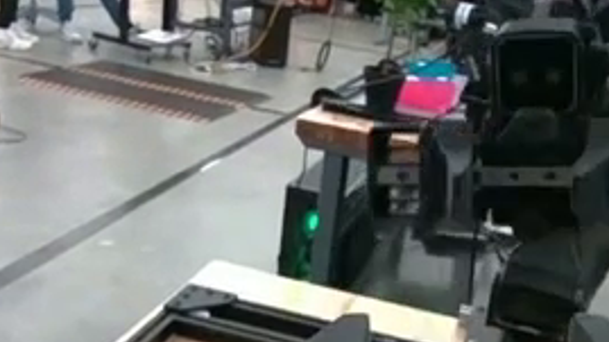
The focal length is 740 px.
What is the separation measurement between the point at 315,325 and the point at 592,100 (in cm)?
47.4

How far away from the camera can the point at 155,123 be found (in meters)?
4.64

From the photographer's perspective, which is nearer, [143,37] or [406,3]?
[406,3]

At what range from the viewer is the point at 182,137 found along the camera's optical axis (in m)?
4.40

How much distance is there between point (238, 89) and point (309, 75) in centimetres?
65.4

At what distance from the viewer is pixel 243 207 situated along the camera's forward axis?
3490 mm

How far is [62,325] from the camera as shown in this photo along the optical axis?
7.900ft

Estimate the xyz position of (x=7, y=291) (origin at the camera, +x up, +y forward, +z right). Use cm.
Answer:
(-40.6, 258.5, -97.3)

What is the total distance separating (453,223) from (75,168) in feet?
11.60

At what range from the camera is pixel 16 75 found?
5.27 m

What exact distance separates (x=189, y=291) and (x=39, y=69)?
5035 mm

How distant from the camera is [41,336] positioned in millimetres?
2330

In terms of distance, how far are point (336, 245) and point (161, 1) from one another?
4.14 metres

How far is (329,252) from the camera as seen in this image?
206.2 cm

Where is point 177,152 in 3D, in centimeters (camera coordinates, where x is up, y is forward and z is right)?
(9.0, 412.0, -66.1)

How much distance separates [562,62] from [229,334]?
49.8 cm

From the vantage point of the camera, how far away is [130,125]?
452.6cm

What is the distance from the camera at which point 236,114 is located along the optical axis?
500.3 centimetres

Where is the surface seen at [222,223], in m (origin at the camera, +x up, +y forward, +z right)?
(-0.233, 3.297, -0.342)
